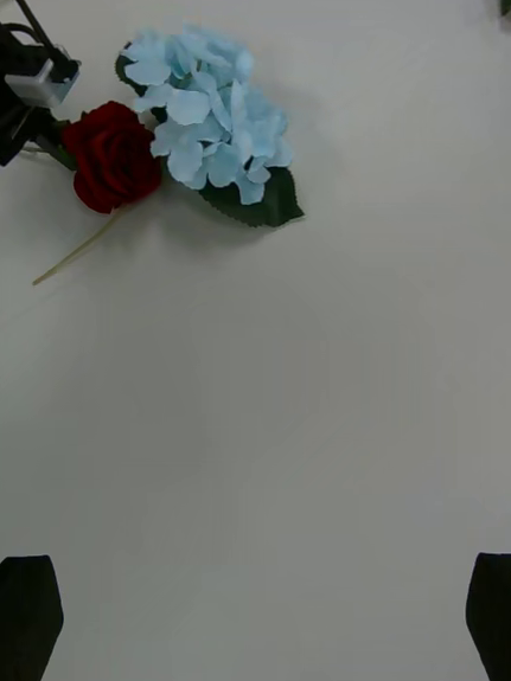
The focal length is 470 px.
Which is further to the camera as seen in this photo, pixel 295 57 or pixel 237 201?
pixel 295 57

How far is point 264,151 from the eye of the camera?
38.3 cm

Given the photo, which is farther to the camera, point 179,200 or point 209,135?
point 179,200

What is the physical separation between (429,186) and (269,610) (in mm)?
332

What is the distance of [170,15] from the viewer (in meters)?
0.524

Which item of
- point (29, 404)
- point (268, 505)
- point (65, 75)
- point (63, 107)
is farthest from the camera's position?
point (63, 107)

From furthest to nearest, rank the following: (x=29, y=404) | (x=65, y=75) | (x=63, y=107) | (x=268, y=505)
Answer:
(x=63, y=107)
(x=29, y=404)
(x=65, y=75)
(x=268, y=505)

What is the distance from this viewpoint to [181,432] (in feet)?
1.191

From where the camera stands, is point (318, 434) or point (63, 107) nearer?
point (318, 434)

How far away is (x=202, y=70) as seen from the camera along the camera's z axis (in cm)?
36.3

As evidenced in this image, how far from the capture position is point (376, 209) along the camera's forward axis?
373 mm

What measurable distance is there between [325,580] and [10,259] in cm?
42.3

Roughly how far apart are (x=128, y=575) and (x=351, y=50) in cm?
49.0

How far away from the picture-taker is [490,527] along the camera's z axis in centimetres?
28.5

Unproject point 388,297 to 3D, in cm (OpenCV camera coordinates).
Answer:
(9.9, -3.2, 34.8)

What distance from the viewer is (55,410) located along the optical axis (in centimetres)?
40.4

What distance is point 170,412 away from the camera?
371 millimetres

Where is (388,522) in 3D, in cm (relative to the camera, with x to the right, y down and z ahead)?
(8.6, 11.8, 30.2)

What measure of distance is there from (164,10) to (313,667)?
2.136ft

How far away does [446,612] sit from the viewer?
10.94 inches

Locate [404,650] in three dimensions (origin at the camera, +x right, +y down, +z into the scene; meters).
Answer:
(0.090, 0.187, 0.278)

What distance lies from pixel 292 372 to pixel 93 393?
17.4 centimetres

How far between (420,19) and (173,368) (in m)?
0.385
